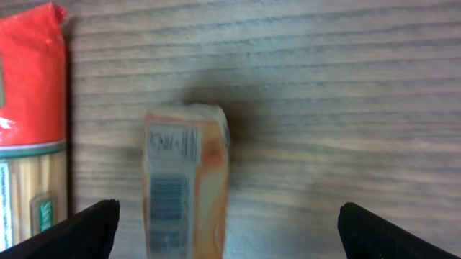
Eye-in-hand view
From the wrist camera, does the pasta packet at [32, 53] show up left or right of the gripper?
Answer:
left
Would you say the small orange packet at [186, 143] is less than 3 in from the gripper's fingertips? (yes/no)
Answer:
yes
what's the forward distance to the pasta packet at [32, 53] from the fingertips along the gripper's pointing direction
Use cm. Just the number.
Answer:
3.2
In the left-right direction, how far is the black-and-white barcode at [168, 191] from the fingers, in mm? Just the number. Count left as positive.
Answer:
18
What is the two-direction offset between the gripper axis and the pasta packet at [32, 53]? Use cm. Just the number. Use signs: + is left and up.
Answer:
8.4, 5.9
